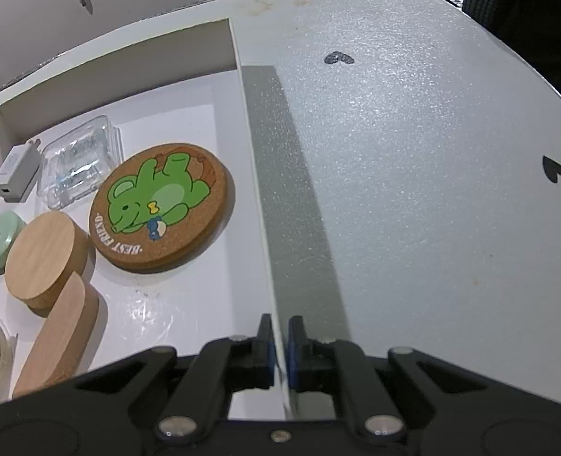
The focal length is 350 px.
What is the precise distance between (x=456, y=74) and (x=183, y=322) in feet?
0.984

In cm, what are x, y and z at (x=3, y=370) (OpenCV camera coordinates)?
(-17.9, 9.0, 15.9)

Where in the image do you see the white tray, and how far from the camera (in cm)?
[235, 155], 23.7 cm

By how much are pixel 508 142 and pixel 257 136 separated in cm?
19.0

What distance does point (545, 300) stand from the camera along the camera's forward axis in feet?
0.506

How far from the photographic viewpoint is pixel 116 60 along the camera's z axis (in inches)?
10.89

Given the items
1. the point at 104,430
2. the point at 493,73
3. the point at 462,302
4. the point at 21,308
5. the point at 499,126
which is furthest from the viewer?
the point at 493,73

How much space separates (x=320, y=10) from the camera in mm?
364

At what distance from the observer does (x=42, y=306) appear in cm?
18.1

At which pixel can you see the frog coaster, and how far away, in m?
[161,206], 0.208 m

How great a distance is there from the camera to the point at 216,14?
0.393m

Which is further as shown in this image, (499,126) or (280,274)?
(499,126)

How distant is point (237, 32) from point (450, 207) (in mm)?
299

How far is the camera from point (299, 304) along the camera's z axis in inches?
6.87

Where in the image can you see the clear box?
(80, 162)

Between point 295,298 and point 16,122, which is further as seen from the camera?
point 16,122

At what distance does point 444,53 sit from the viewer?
0.292 m

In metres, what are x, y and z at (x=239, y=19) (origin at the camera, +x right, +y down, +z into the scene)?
(-0.050, -0.255, 0.372)

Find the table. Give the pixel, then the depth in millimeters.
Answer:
(418, 147), 224 millimeters

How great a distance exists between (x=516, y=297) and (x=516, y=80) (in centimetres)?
23.3

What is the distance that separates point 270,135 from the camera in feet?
0.806
